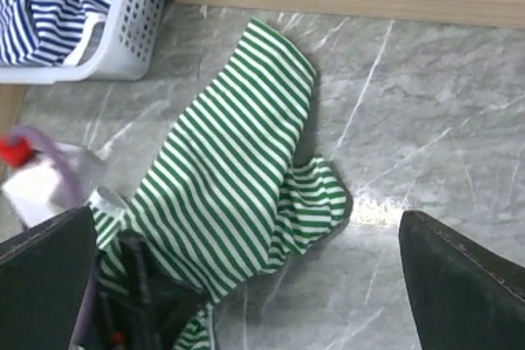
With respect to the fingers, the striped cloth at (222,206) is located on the left.
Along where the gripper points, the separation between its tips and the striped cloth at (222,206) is 0.179 m.
